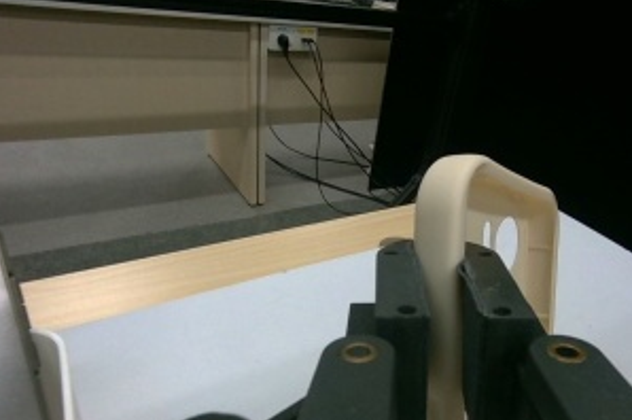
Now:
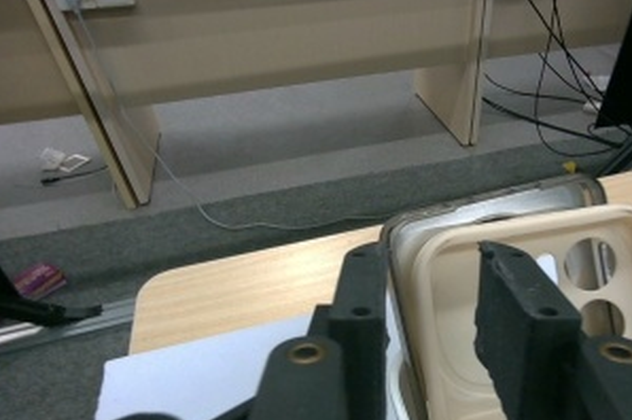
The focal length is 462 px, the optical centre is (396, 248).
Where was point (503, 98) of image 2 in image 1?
[296, 161]
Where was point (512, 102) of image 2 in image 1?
[303, 165]
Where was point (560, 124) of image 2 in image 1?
[345, 185]
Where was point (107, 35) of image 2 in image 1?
out of view
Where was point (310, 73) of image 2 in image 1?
[69, 128]
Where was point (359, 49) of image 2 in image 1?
[127, 108]
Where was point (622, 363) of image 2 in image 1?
on the gripper
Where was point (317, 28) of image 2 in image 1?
[74, 83]
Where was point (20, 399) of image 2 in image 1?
out of view
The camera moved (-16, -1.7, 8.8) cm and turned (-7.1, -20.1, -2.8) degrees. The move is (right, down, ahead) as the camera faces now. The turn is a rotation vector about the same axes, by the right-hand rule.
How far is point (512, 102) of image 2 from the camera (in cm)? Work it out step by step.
Match in image 1: (303, 165)
Lens distortion: small
Corrected for the turn = (303, 165) rotated by (7.1, 20.1, 2.8) degrees = (472, 104)
Disparity in x = 472 - 512 = -40 px
Pixels from centre = 472 - 396 = 76 px
Depth = (focal length * move right - pixels from centre * move ahead) / disparity = (462 * (-16) - 76 * 8.8) / (-40) = (-7392 - 668.8) / (-40) = -8060.8 / (-40) = 201.5 cm
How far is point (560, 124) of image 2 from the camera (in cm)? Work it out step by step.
Match in image 1: (345, 185)
Lens distortion: small
Corrected for the turn = (345, 185) rotated by (7.1, 20.1, 2.8) degrees = (515, 124)
Disparity in x = 515 - 560 = -45 px
Pixels from centre = 515 - 396 = 119 px
Depth = (focal length * move right - pixels from centre * move ahead) / disparity = (462 * (-16) - 119 * 8.8) / (-45) = (-7392 - 1047.2) / (-45) = -8439.2 / (-45) = 187.5 cm
